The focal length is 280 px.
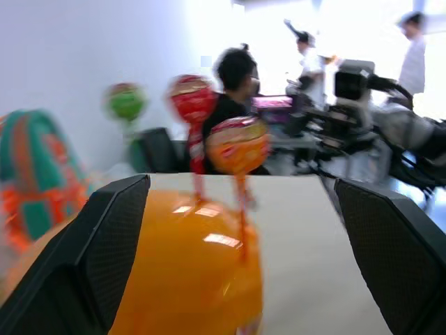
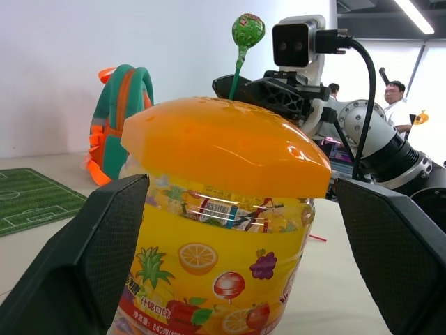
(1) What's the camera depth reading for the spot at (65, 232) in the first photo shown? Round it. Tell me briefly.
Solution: 6 centimetres, roughly.
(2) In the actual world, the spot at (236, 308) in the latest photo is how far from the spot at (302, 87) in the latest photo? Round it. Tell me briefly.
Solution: Around 20 centimetres, point to point.
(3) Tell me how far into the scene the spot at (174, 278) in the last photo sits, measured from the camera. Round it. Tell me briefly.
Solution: Close to 13 centimetres.
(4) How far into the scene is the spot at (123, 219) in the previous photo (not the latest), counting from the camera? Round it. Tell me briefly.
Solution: 8 centimetres or so.
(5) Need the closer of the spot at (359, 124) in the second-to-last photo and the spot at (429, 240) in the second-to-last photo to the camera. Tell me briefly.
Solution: The closer one is the spot at (429, 240) in the second-to-last photo.
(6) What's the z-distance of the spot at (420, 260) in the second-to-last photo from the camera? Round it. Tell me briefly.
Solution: Estimated at 6 centimetres.
